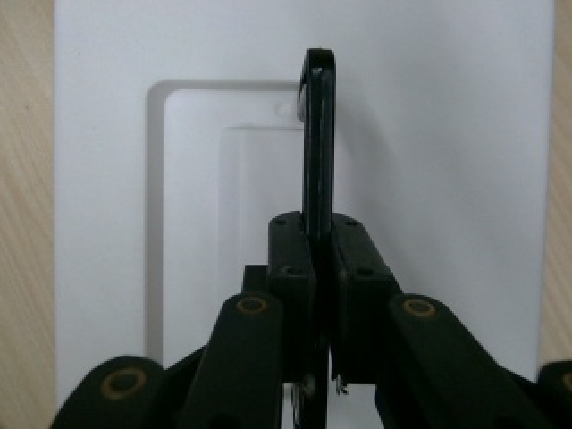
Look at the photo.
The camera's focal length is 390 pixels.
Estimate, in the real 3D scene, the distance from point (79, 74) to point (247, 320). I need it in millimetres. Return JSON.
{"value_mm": 181}
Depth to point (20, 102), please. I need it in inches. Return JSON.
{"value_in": 7.6}
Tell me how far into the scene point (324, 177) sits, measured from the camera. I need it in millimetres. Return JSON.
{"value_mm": 92}
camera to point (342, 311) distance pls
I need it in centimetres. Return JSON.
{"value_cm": 7.6}
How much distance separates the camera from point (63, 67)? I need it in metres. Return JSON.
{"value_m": 0.191}
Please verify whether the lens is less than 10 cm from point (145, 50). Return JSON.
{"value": false}
